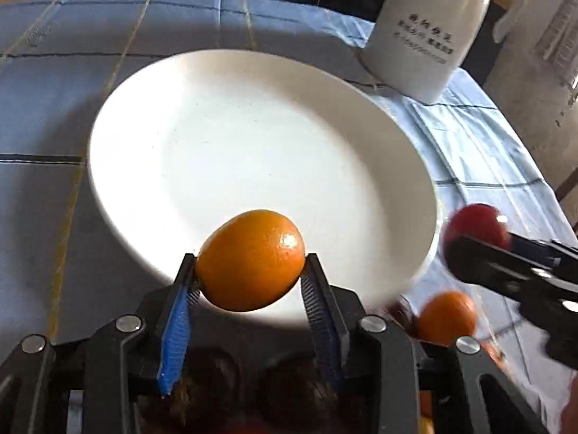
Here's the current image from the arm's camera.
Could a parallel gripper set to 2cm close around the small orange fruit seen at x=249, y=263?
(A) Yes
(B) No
B
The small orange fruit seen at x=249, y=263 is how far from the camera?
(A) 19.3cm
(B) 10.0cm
B
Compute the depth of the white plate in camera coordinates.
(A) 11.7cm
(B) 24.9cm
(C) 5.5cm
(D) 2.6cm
B
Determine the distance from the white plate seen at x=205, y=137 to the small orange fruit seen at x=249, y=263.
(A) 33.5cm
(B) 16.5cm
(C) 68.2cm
B
